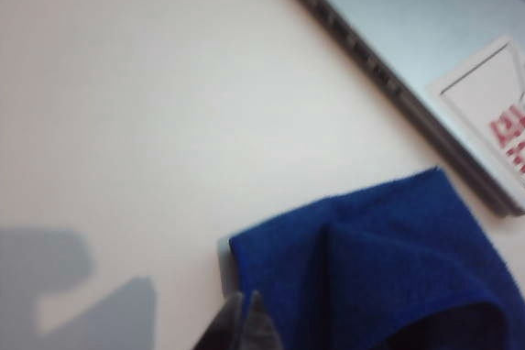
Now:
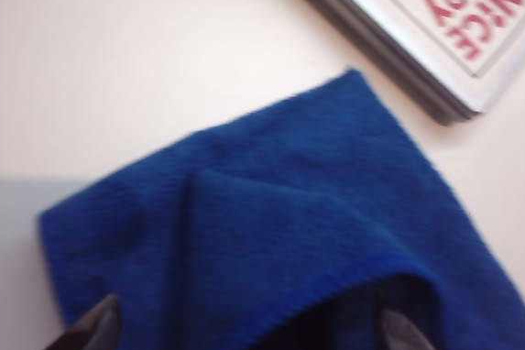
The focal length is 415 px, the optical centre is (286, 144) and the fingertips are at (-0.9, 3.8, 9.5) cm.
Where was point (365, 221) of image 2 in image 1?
[461, 269]
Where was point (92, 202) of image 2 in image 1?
[266, 234]
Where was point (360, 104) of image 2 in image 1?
[443, 193]
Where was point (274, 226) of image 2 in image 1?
[401, 265]
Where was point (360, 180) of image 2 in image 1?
[442, 246]
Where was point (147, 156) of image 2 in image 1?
[298, 208]
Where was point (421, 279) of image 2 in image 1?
[498, 310]
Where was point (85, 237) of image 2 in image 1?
[261, 257]
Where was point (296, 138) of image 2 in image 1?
[397, 211]
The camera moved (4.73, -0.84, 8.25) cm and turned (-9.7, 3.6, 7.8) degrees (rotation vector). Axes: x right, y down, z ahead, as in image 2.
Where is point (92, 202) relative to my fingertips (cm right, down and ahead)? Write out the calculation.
Match in image 1: (266, 234)
Lens distortion: small
Corrected for the turn = (266, 234) rotated by (9.7, -3.6, -7.8) degrees = (248, 166)
Shift in x = 248 − 92 = 156 px
Pixels from centre = 248 − 286 = -38 px
Depth = (focal length × move right − pixels from centre × move ahead) / shift = (415 × 4.73 − (-38) × 8.25) / 156 = (1962.95 − (-313.5)) / 156 = 2276.45 / 156 = 14.6 cm
Right of the camera = (x − centre x) × depth / focal length = (92 − 286) × 14.6 / 415 = -6.8 cm
Down from the camera = (y − centre y) × depth / focal length = (202 − 144) × 14.6 / 415 = 2.0 cm
From the fingertips = (right, down, depth) − fingertips = (-6.8, 2.0, 14.6) − (-0.9, 3.8, 9.5) = (-5.9, -1.8, 5.1) cm
Between the fingers? no
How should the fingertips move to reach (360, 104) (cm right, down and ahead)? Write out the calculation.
Match in image 1: (443, 193)
Lens distortion: small
Corrected for the turn = (443, 193) rotated by (9.7, -3.6, -7.8) degrees = (414, 103)
Shift in x = 414 − 360 = 54 px
Pixels from centre = 414 − 286 = 128 px
Depth = (focal length × move right − pixels from centre × move ahead) / shift = (415 × 4.73 − 128 × 8.25) / 54 = (1962.95 − 1056) / 54 = 906.95 / 54 = 16.8 cm
Right of the camera = (x − centre x) × depth / focal length = (360 − 286) × 16.8 / 415 = 3.0 cm
Down from the camera = (y − centre y) × depth / focal length = (104 − 144) × 16.8 / 415 = -1.6 cm
From the fingertips = (right, down, depth) − fingertips = (3.0, -1.6, 16.8) − (-0.9, 3.8, 9.5) = (3.9, -5.4, 7.3) cm
Between the fingers? no
